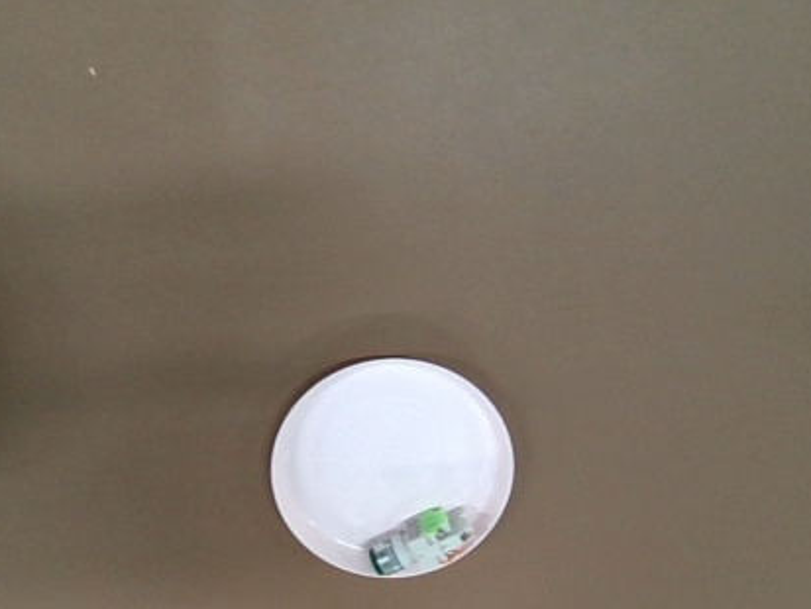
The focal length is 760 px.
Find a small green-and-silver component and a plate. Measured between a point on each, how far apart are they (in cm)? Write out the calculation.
Small green-and-silver component: pixel (436, 533), depth ≈ 58.5 cm
Plate: pixel (391, 439), depth ≈ 58.7 cm
Gap in the image plane ≈ 8.0 cm
Depth gap = 58.7 - 58.5 = 0.2 cm
Total distance = √(gap in the image plane² + depth gap²) = √(8.0² + 0.2²) = 8.0 cm
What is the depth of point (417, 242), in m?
0.54
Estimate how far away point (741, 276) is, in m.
0.55
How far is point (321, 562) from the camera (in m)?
0.63
